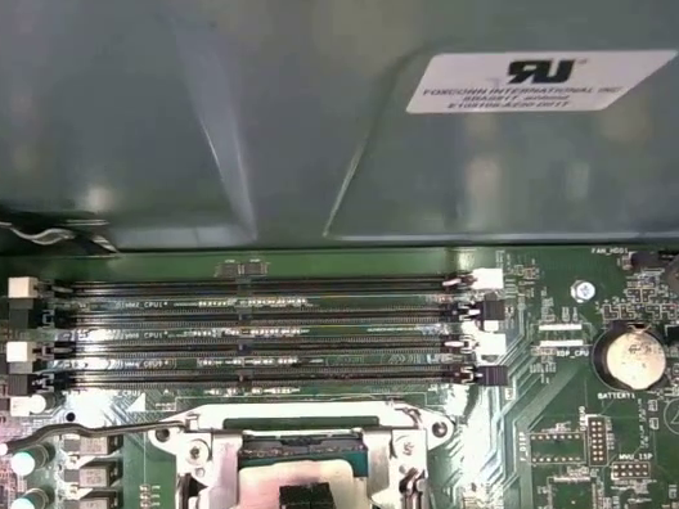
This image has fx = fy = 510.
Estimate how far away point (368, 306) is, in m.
0.17
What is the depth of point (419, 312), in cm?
17.3
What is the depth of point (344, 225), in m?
0.15
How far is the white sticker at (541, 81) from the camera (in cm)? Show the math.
Actual size ≈ 3.0 cm
Edges: (420, 83), (641, 80)
Apparent size = √((641 - 420)² + (83 - 80)²) = 221 px
Depth = focal length × actual size / apparent size = 510 × 3.0 / 221 = 6.9 cm
